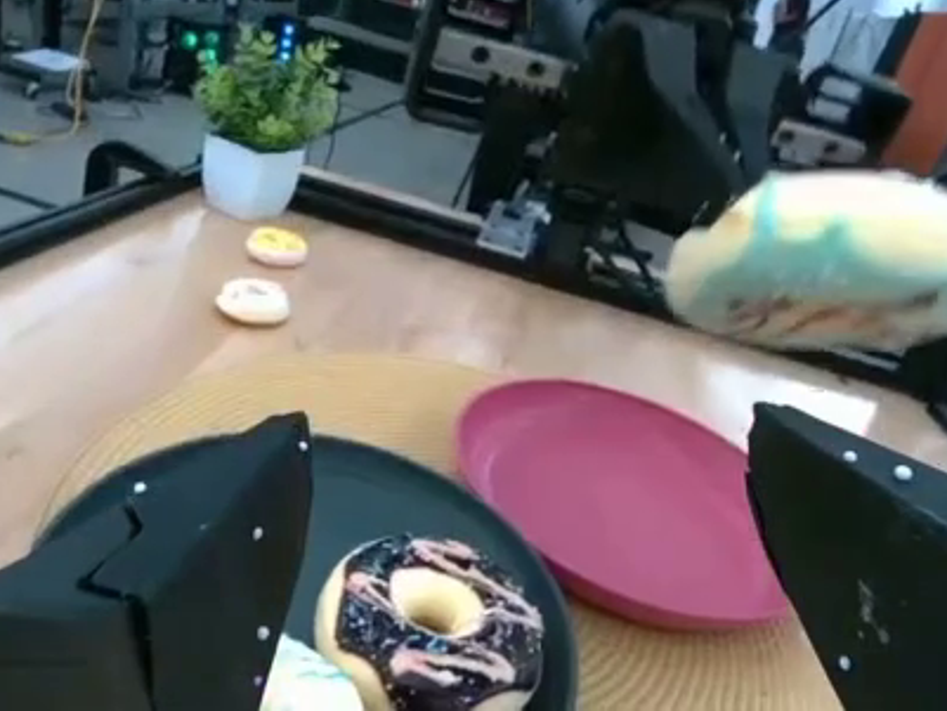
In image terms, the vertical direction the black plate at 360,499 must move to reach the brown sprinkled donut at 435,615 is down.
From the black plate at 360,499, the jaws are off to the right as seen in the photo.
